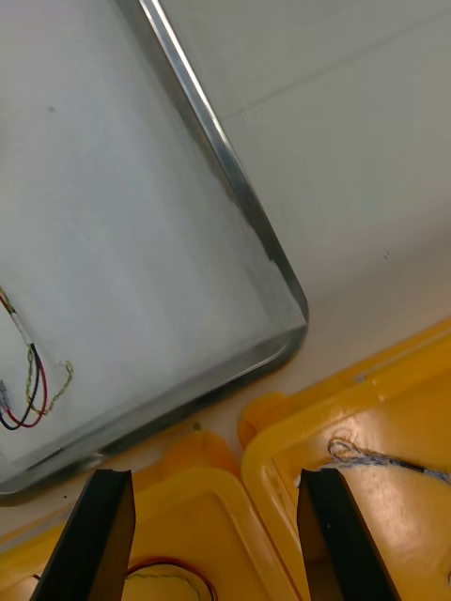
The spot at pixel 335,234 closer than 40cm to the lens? Yes.
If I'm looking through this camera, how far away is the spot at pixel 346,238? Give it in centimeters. Depth: 27.3cm.
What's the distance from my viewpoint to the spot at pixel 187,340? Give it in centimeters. The camera is 26.6cm from the spot at pixel 187,340.
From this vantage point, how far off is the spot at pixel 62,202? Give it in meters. The spot at pixel 62,202 sits about 0.251m away.
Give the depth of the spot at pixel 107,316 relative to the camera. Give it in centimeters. It's about 26.0cm away.
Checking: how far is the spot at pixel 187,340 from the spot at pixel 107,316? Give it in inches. That's roughly 2.3in.
